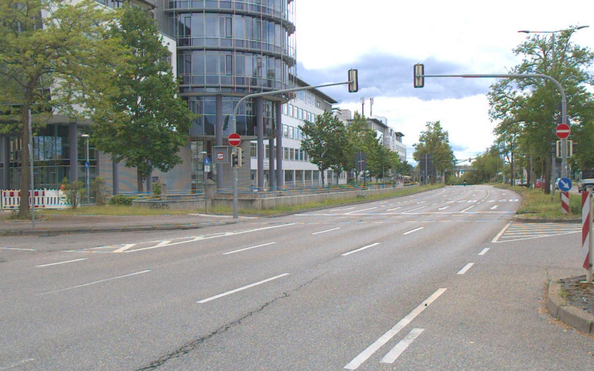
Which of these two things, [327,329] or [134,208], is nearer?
[327,329]

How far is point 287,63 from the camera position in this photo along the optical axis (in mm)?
73645

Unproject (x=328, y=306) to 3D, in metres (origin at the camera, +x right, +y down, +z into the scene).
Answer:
(0.42, 1.53, 8.90)

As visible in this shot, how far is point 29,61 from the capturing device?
2900cm

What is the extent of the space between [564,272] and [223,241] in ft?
37.0

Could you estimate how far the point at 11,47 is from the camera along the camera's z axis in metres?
28.0

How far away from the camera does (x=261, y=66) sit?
67426 millimetres

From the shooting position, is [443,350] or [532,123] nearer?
[443,350]

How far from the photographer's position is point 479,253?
14.7 metres

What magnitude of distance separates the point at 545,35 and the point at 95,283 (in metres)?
42.2

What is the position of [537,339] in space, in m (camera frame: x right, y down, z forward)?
(2.40, 1.47, 6.70)

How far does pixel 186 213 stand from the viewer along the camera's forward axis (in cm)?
3433

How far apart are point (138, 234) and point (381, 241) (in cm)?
1077

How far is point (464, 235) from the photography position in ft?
65.0

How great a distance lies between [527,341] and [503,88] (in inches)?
1762

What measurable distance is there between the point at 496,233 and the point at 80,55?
18121 millimetres

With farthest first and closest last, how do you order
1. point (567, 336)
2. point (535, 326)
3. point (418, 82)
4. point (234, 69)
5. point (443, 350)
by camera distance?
point (234, 69), point (418, 82), point (535, 326), point (567, 336), point (443, 350)

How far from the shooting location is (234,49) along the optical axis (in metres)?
65.9

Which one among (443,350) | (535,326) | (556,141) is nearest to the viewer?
(443,350)

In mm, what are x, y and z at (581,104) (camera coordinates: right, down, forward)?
(14701, -3993, 34652)

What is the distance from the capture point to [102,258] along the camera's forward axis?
16.4 meters

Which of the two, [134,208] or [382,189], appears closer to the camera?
[134,208]

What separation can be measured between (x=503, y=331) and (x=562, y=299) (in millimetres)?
1027
